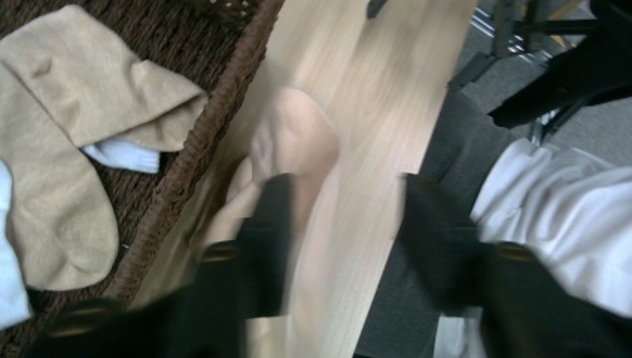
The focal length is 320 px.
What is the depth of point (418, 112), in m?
0.32
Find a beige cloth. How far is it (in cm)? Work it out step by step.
Pixel: (84, 94)
Opposite edges: (13, 227), (121, 42)
Size in pixels = sqrt((121 - 13)^2 + (227 - 42)^2) = 214 px
Actual size ≈ 13.4 cm
Distance = focal length * actual size / size in pixels = 320 * 13.4 / 214 = 20.0 cm
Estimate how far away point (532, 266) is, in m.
0.06
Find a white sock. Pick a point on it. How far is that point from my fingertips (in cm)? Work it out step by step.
Where the fingertips would meet: at (343, 200), depth ≈ 11.4 cm
White sock: at (115, 152), depth ≈ 22.0 cm
Ahead = object depth - fingertip depth = 22.0 - 11.4 = 10.6 cm
Right of the fingertips ≈ -14.7 cm
Down from the fingertips ≈ -2.6 cm
Total distance = sqrt(ahead^2 + right^2 + down^2) = sqrt(10.6^2 + (-14.7)^2 + (-2.6)^2) = 18.3 cm
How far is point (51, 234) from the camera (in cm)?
20.5
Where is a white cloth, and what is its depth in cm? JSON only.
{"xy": [553, 205], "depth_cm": 33.9}
